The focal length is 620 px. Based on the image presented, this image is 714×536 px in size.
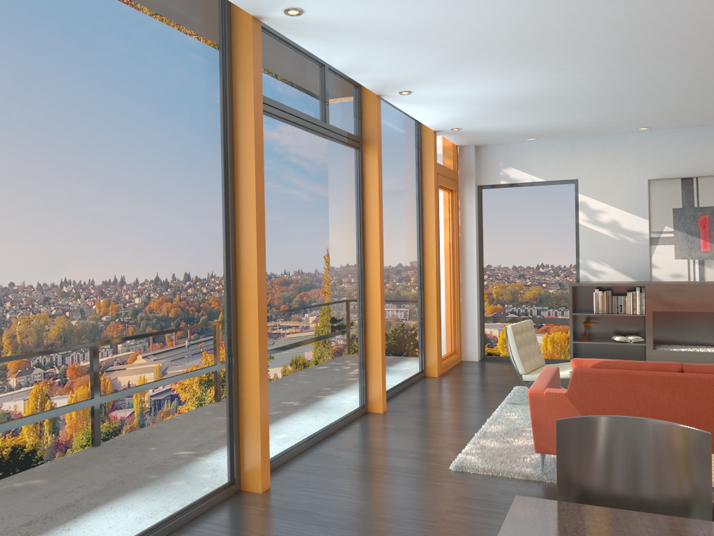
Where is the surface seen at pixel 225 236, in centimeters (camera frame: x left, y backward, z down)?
(87, -407, -17)

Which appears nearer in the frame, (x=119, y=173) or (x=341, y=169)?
(x=119, y=173)

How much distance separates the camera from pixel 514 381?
7.55 meters

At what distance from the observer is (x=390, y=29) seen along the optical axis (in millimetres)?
4359

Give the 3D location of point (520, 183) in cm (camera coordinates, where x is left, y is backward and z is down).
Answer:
(-236, -891, -113)

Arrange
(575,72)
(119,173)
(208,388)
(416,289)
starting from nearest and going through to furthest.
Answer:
(119,173), (208,388), (575,72), (416,289)

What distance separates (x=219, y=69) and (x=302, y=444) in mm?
2906

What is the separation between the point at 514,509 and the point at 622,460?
0.45m

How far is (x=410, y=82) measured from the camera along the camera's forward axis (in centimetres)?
570

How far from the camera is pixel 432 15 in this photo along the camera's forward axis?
4.12 m

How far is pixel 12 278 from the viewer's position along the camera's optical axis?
2.67m

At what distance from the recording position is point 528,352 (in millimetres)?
6397

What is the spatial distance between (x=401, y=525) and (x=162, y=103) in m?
2.78

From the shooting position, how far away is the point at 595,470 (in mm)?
2172

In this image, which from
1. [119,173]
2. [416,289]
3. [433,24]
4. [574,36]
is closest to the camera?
[119,173]

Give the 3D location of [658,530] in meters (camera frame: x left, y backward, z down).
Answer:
(-0.91, -1.86, 0.80)

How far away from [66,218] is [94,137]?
17.7 inches

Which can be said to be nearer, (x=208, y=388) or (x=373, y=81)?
(x=208, y=388)

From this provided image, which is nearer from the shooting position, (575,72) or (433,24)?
(433,24)

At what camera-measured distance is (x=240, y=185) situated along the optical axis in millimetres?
4115

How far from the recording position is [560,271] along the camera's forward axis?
8.74 metres

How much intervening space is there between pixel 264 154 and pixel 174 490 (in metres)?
2.35

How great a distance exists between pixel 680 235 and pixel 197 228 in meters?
6.47
